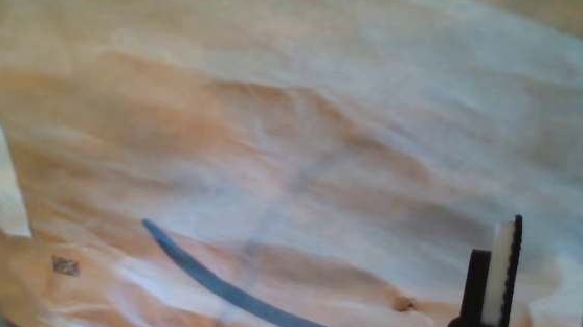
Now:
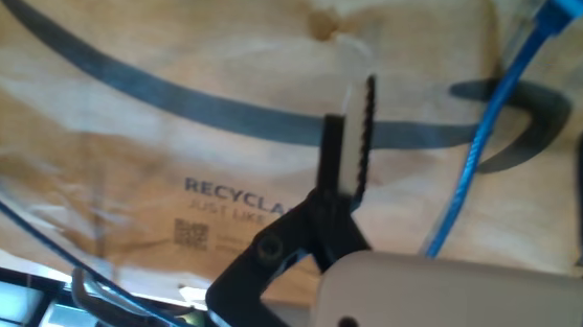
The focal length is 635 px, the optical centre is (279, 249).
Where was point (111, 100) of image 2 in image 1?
[216, 302]
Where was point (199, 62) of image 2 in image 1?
[300, 300]
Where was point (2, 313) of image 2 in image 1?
out of view
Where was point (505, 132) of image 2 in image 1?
out of view
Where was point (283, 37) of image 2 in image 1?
[371, 303]
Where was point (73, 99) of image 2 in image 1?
[184, 295]
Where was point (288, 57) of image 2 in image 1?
[371, 313]
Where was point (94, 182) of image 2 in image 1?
out of view
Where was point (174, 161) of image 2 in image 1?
out of view
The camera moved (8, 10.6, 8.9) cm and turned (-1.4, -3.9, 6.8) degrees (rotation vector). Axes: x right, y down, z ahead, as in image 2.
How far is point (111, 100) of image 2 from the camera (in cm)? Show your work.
Same point in image 1: (216, 302)
Lens distortion: small
With the camera's turn undone = (216, 302) rotated by (1.4, 3.9, -6.8) degrees = (265, 291)
Disparity in y = 291 - 100 = 191 px
Pixels from centre = 291 - 249 = 42 px
Depth = (focal length * move down - pixels from centre * move ahead) / disparity = (635 * 10.6 - 42 * 8.9) / 191 = (6731 - 373.8) / 191 = 6357.2 / 191 = 33.3 cm
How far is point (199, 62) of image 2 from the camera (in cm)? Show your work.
Same point in image 1: (300, 300)
Lens distortion: small
With the camera's turn undone = (300, 300) rotated by (1.4, 3.9, -6.8) degrees = (348, 279)
Disparity in y = 279 - 62 = 217 px
Pixels from centre = 279 - 249 = 30 px
Depth = (focal length * move down - pixels from centre * move ahead) / disparity = (635 * 10.6 - 30 * 8.9) / 217 = (6731 - 267) / 217 = 6464 / 217 = 29.8 cm
